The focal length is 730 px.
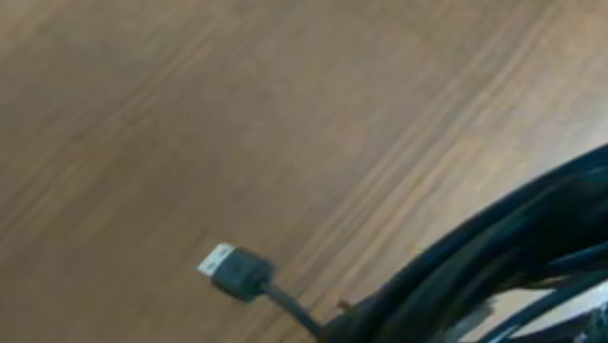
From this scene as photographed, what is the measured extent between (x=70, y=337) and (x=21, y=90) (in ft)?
0.532

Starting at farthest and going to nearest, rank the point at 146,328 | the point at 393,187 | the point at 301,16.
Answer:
the point at 301,16 → the point at 393,187 → the point at 146,328

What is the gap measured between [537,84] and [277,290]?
22.4cm

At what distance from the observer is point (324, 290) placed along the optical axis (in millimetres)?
438

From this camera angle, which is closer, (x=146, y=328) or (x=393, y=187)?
(x=146, y=328)

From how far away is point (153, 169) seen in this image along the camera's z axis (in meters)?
0.455

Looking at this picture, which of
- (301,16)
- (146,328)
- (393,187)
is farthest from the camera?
(301,16)

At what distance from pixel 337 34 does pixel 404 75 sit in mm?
54

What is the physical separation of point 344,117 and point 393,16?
0.086m

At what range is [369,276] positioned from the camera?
44.3 centimetres

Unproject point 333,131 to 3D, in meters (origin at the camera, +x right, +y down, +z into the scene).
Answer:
(0.018, -0.027, 0.473)

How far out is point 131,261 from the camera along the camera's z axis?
435 millimetres

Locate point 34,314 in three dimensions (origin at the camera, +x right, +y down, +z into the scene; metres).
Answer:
(-0.154, 0.081, 0.421)

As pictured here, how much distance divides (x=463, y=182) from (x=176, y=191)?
17.9 centimetres

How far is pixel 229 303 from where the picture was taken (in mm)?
432

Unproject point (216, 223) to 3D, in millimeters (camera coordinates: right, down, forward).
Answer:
(-54, 30, 447)

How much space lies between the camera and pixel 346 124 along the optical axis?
47.5 cm

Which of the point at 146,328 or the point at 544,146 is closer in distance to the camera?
the point at 146,328

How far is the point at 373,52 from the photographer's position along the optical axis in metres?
0.494

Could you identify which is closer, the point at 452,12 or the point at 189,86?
the point at 189,86

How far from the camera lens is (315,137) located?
0.470 m

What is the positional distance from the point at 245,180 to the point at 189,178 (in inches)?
1.37

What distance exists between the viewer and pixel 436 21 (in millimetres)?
506
